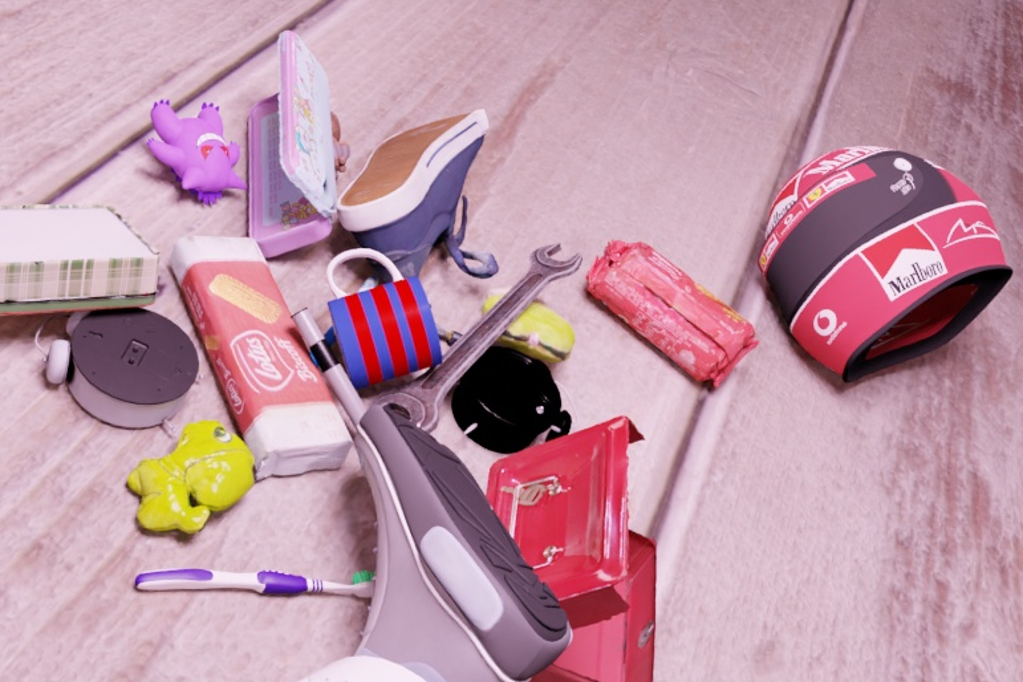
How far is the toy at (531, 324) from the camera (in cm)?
110.6
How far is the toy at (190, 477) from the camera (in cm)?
85.8
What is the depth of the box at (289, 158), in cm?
109.8
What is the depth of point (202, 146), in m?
1.063
